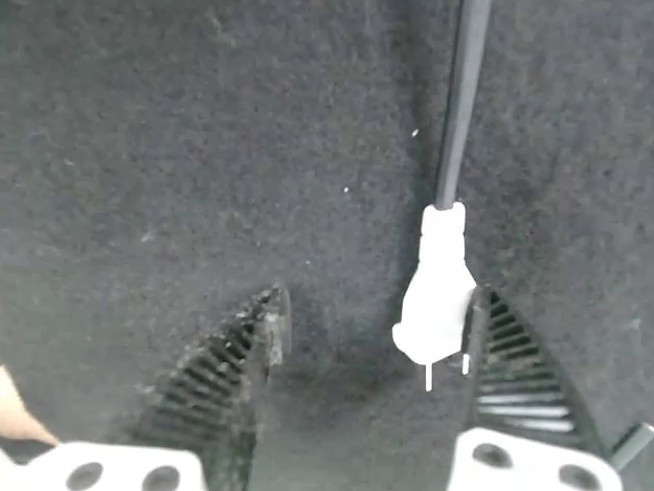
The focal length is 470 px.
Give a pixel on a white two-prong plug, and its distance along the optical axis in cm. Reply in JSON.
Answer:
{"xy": [437, 299], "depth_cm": 12.4}

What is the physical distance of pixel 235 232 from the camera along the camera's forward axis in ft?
0.384

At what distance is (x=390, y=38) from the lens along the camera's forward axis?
98mm

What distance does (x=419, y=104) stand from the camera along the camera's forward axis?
10.5 centimetres

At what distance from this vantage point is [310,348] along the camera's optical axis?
0.444 feet

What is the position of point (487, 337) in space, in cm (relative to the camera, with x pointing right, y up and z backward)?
(3.4, -1.9, -10.1)

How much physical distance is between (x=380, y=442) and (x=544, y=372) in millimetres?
79

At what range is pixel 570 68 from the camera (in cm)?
10.3

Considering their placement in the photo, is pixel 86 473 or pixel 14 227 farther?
pixel 14 227

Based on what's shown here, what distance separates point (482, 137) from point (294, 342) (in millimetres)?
73

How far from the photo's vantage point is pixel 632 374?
147 mm

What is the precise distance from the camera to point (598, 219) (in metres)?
0.121

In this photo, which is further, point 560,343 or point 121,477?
point 560,343

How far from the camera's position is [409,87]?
4.06 inches

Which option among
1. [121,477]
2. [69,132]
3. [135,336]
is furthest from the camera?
[135,336]

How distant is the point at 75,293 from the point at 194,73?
65 millimetres

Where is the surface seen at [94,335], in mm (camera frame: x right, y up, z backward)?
(-63, -24, -129)
